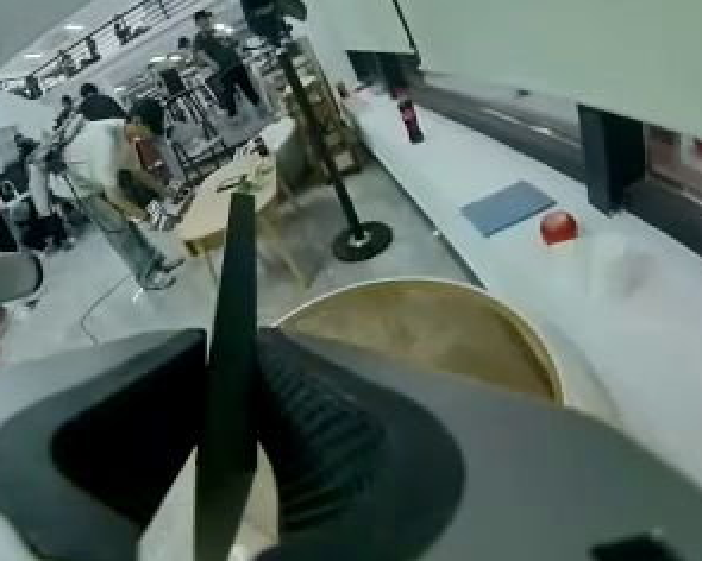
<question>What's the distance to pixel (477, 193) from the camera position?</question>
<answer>approximately 43 inches</answer>
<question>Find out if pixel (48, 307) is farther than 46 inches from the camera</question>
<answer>yes</answer>
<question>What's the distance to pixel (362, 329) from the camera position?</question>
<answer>approximately 34 inches</answer>
